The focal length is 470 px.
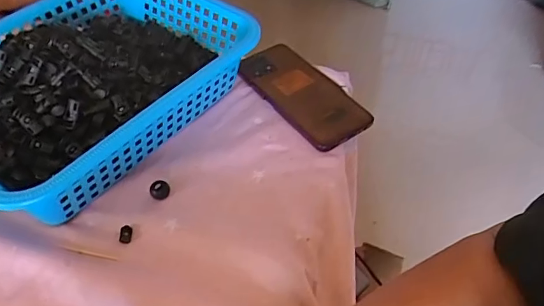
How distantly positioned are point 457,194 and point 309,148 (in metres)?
1.917

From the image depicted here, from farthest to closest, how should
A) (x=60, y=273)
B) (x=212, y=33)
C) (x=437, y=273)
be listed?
(x=212, y=33)
(x=60, y=273)
(x=437, y=273)

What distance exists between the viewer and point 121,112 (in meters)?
0.436

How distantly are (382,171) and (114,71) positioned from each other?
5.843 feet

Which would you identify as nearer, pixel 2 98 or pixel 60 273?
pixel 60 273

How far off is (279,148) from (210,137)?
71mm

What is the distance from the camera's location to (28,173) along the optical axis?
1.322 feet

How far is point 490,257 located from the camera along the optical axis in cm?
32.9

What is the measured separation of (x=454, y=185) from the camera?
2.177m

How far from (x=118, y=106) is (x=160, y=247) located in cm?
13.9

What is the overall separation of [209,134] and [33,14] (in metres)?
0.223

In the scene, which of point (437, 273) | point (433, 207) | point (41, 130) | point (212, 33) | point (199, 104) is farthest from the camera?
point (433, 207)

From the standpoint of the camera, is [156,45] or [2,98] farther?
[156,45]

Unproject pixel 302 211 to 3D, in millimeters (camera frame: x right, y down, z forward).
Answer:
(27, 53, 425)

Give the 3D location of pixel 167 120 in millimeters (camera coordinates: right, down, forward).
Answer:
(-99, -31, 442)

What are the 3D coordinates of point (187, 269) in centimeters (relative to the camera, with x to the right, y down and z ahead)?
(-6.8, 9.4, 37.9)

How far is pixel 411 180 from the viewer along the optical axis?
2.147 m

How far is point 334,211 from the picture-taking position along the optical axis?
16.78 inches

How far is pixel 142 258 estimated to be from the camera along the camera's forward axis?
0.390 m

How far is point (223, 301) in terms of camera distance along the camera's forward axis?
35.8 cm

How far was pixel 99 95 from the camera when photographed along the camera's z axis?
434mm

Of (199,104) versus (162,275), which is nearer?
(162,275)

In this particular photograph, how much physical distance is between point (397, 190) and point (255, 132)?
177.7cm
